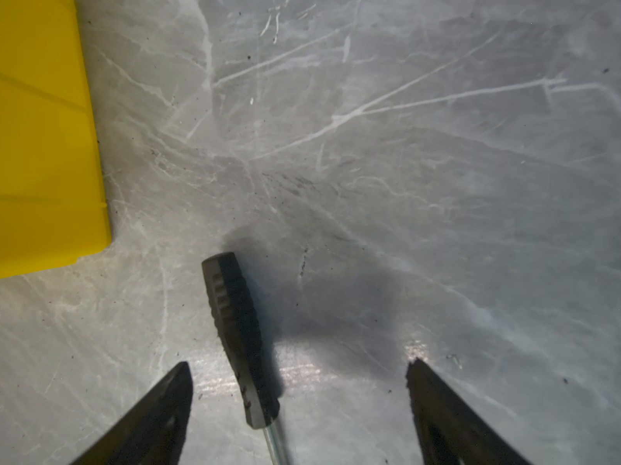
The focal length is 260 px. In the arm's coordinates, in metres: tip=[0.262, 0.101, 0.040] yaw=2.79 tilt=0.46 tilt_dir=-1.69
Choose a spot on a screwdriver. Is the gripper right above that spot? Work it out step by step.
Screwdriver: pixel (229, 301)
Where the gripper would land: (311, 342)
Offset right in the picture ≈ -0.034 m
Offset up in the picture ≈ 0.021 m
Picture right, in the arm's axes = (cos(yaw), sin(yaw)) = (cos(2.79), sin(2.79)) = (-0.939, 0.344)
Picture up, in the arm's axes = (-sin(yaw), cos(yaw)) = (-0.344, -0.939)
Move = offset right × picture right + offset up × picture up = -0.034 × (-0.939, 0.344) + 0.021 × (-0.344, -0.939) = (0.025, -0.031) m
Goal = tip + move = (0.262, 0.101) + (0.025, -0.031) = (0.287, 0.070) m
Distance to move = √(0.025² + (-0.031)²) = 0.040 m
Lined up (within 0.02 m)? 0.040 ≥ 0.02, so no
